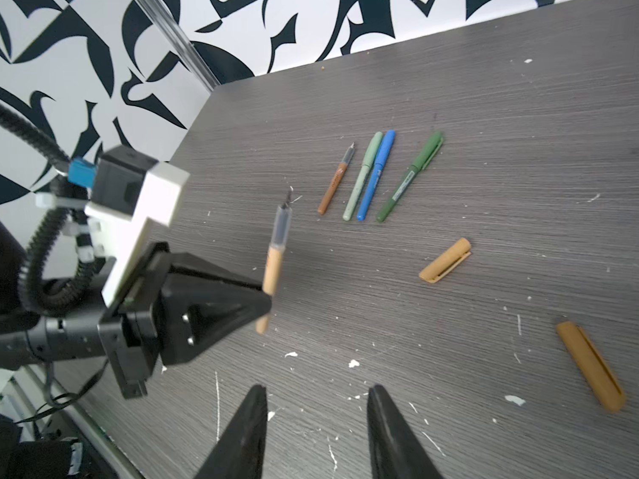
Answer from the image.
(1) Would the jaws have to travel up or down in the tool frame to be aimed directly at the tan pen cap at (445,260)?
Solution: For pointing at the tan pen cap at (445,260), the required vertical shift in the tool frame is down.
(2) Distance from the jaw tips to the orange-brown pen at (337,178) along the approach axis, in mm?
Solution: Still 345 millimeters.
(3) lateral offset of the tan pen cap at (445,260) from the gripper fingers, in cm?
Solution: Just about 13.4 centimeters right.
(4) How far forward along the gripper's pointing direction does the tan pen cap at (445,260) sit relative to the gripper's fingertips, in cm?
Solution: That'd be 18.7 centimeters.
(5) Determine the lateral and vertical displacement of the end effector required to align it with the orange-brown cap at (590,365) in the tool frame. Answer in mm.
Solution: It's 203 millimeters right and 88 millimeters down in the gripper's frame.
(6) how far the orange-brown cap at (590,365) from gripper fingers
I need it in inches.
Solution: About 9.3 inches straight-line.
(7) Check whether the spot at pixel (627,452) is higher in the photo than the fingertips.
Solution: No.
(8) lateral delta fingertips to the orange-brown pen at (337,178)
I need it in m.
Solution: Around 0.032 meters right.
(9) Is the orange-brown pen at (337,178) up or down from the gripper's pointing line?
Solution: In the end effector's frame, the vertical direction toward the orange-brown pen at (337,178) is down.
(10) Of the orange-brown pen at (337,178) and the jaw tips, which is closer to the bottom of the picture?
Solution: The jaw tips are nearer the bottom of the picture than the orange-brown pen at (337,178).
